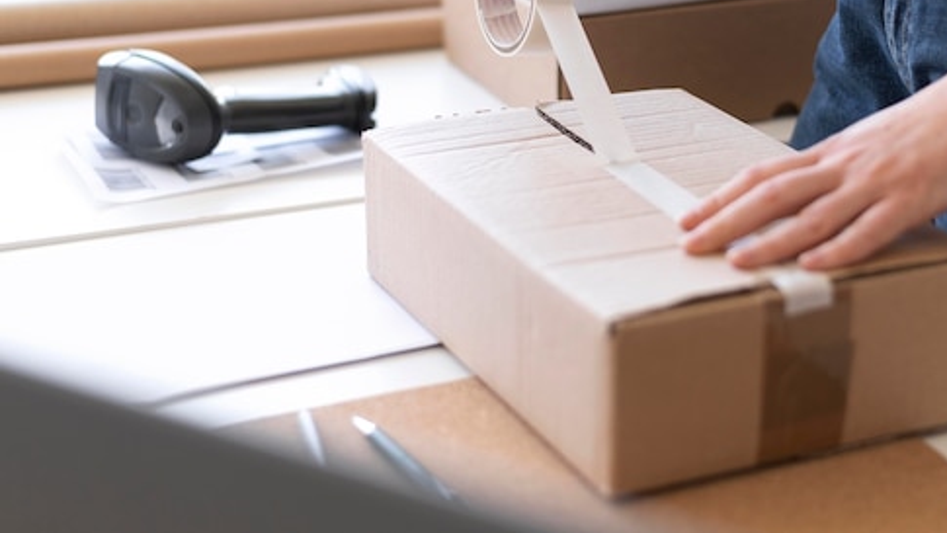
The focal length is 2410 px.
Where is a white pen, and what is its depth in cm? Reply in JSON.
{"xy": [403, 459], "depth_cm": 108.5}
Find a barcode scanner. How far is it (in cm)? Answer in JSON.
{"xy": [204, 114], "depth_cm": 148.8}
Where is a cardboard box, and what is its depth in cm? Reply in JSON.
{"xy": [658, 307], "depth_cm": 105.9}
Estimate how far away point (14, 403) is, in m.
0.69
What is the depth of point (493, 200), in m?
1.18
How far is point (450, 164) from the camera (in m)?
1.23
